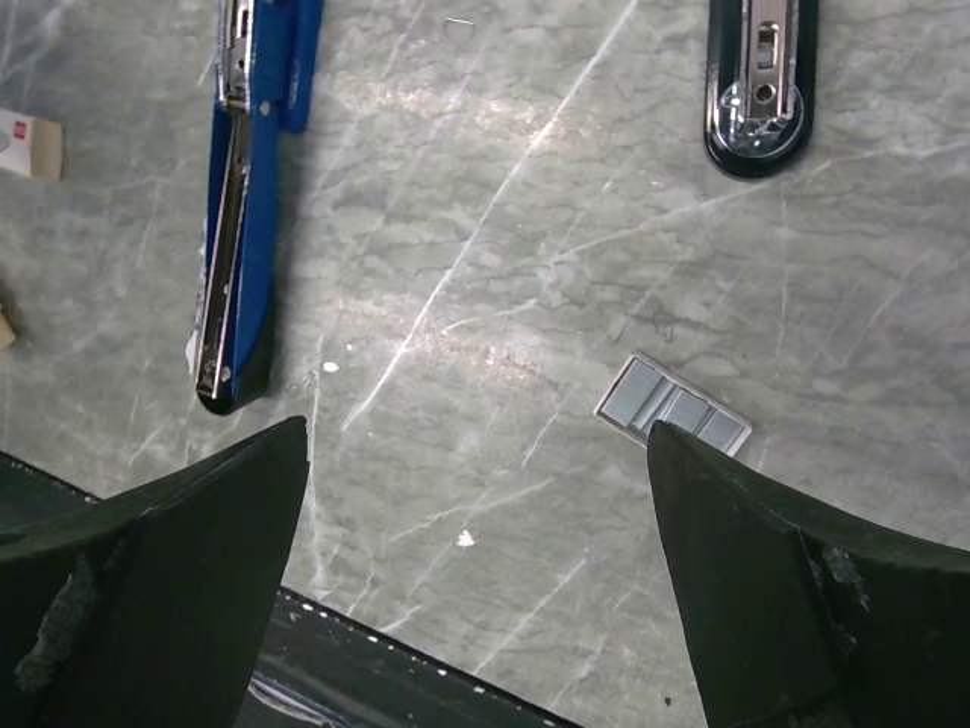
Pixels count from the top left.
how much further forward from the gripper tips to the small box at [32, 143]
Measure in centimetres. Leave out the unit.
20.0
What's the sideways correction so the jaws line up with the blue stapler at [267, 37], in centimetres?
left: 9.2
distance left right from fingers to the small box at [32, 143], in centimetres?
left: 23.8
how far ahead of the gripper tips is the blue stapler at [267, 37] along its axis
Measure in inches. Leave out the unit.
7.1
